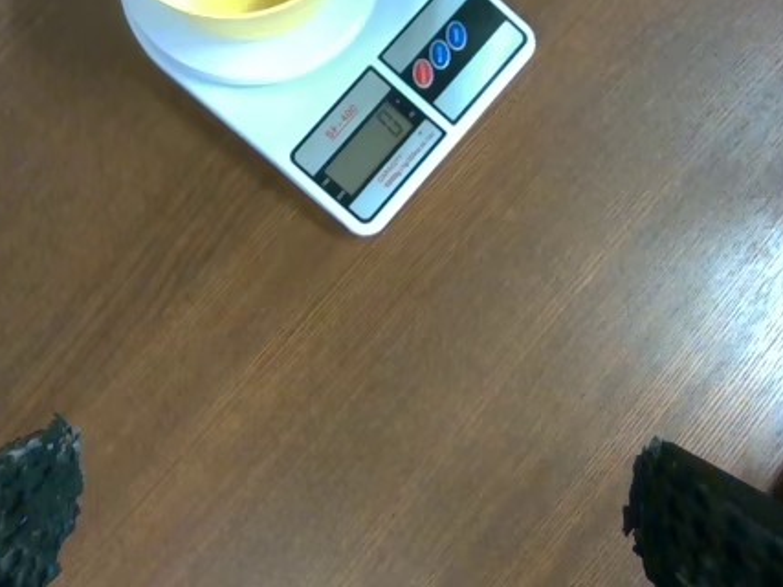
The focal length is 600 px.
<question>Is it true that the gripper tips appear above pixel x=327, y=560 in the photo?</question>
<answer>Yes.</answer>
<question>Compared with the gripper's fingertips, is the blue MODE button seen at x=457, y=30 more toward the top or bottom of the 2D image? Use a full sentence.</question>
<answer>The blue MODE button seen at x=457, y=30 is closer to the top edge than the gripper's fingertips.</answer>
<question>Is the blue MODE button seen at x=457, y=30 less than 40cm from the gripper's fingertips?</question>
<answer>Yes.</answer>
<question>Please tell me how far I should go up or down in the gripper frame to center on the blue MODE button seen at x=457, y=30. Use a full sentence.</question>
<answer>In gripper coordinates, the vertical correction needed to align with the blue MODE button seen at x=457, y=30 is 41mm up.</answer>
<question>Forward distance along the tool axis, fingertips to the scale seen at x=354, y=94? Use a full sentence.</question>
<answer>The gripper's remaining advance to be level with the scale seen at x=354, y=94 is 254mm.</answer>
